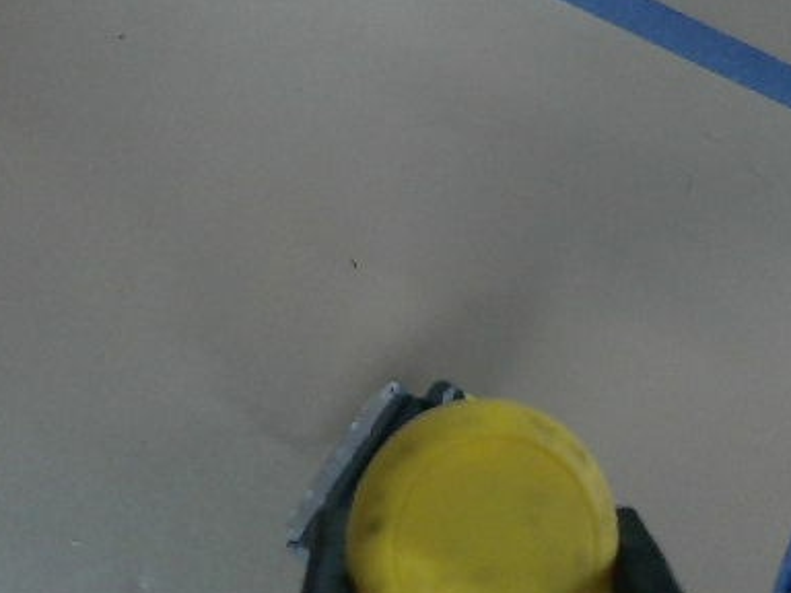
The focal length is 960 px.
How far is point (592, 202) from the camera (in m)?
0.231
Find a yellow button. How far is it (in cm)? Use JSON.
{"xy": [480, 534], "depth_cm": 14.0}
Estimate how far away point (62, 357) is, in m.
0.213
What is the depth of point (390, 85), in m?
0.226
